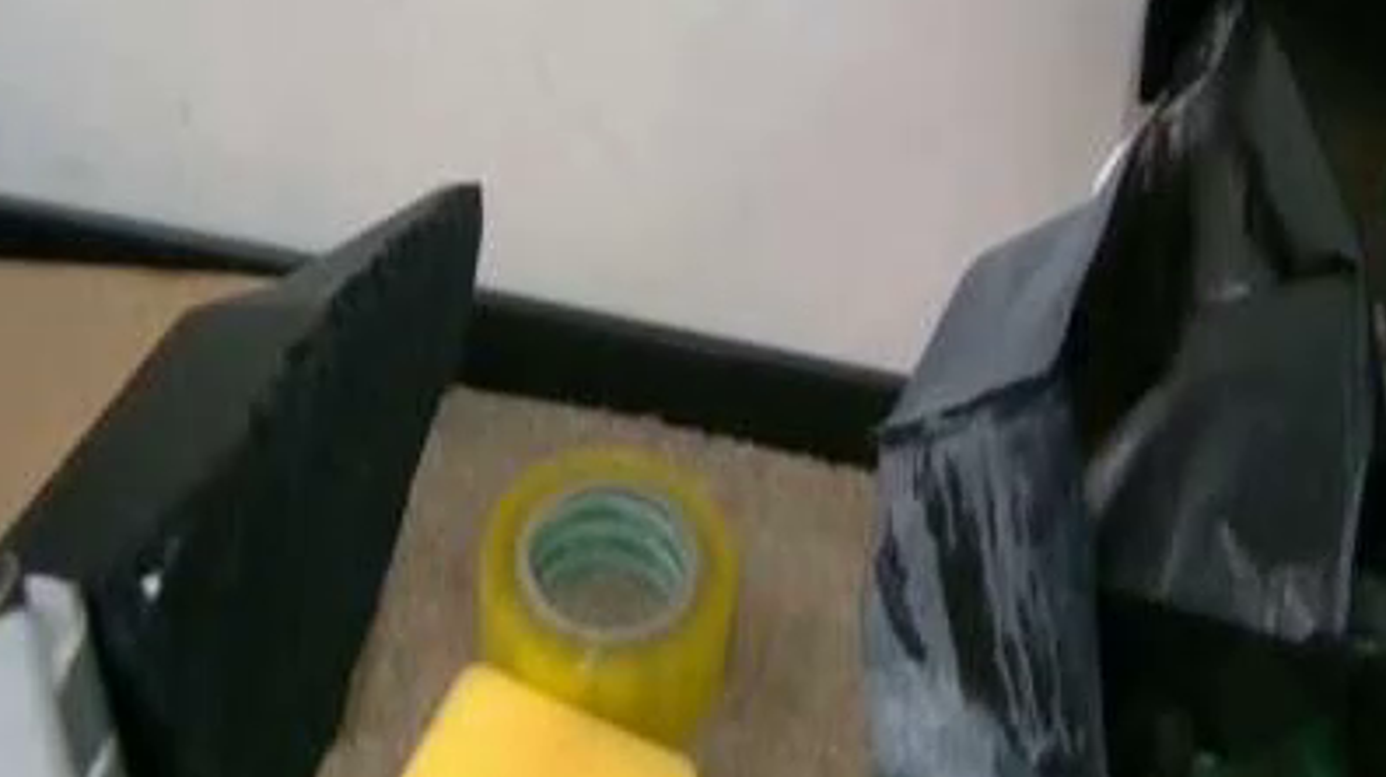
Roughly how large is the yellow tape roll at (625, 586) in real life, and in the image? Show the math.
Real size ≈ 12.3 cm
Edges: (487, 525), (730, 633)
Size in the image = √((730 - 487)² + (633 - 525)²) = 266 px
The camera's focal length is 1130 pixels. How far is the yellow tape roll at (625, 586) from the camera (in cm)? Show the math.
Depth = focal length × real size / size in the image = 1130 × 12.3 / 266 = 52.3 cm
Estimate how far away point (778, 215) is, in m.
0.630
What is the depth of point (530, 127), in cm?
61.5
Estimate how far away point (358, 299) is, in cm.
9.8
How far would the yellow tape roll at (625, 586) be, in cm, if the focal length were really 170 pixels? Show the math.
Depth = focal length × real size / size in the image = 170 × 12.3 / 266 = 7.9 cm
